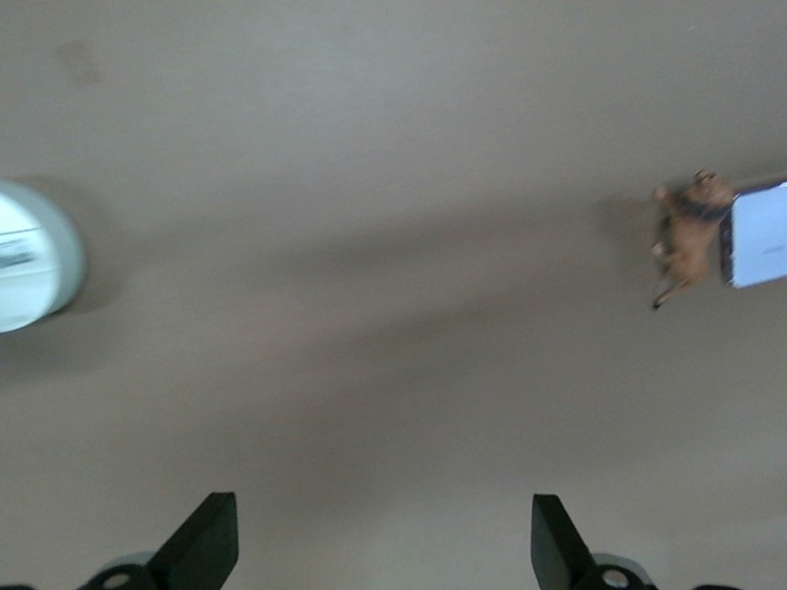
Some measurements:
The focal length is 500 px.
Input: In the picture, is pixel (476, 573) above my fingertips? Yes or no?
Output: No.
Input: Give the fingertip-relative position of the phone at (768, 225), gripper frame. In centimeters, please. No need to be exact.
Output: Right 32 cm, up 12 cm, forward 29 cm.
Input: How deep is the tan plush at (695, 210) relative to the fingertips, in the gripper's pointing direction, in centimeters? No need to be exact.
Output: Roughly 29 cm.
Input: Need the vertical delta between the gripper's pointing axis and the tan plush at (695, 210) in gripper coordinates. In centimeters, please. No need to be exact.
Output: Up 13 cm.
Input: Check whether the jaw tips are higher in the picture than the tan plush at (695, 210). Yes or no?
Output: No.
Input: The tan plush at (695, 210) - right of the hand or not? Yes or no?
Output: Yes.
